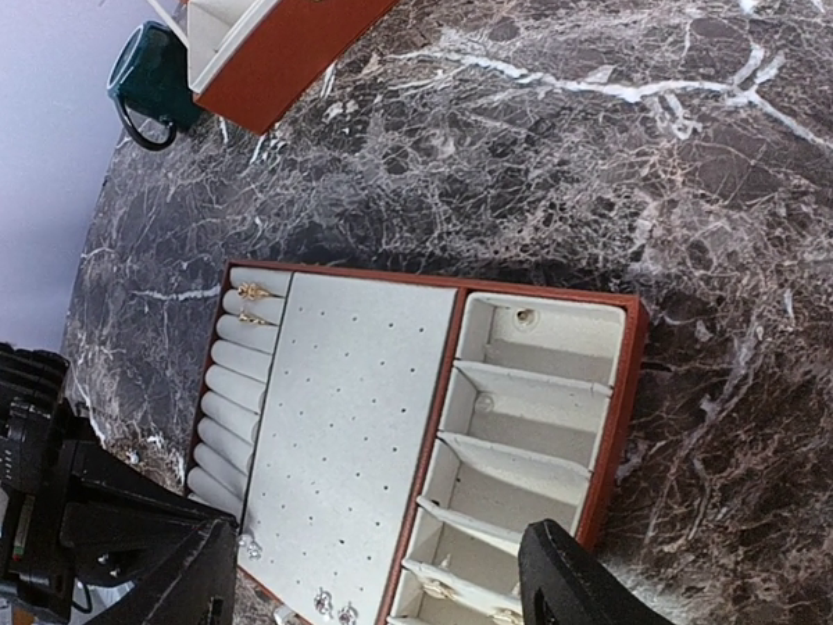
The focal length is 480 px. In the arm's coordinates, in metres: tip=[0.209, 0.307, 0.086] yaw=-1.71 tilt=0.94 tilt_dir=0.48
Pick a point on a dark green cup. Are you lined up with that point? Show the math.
Dark green cup: pixel (149, 75)
Where the gripper would land if it went straight down: (514, 503)
Error right in the image ≈ -0.262 m
Error up in the image ≈ 0.312 m
Image right, in the arm's axes = (cos(yaw), sin(yaw)) = (cos(-1.71), sin(-1.71)) = (-0.139, -0.990)
Image up, in the arm's axes = (-sin(yaw), cos(yaw)) = (0.990, -0.139)
Move = error right × image right + error up × image up = -0.262 × (-0.139, -0.990) + 0.312 × (0.990, -0.139) = (0.345, 0.216) m
Target = tip + move = (0.209, 0.307) + (0.345, 0.216) = (0.554, 0.523) m
Distance to move = √(0.345² + 0.216²) = 0.407 m
Lined up (within 0.02 m)? 0.407 ≥ 0.02, so no
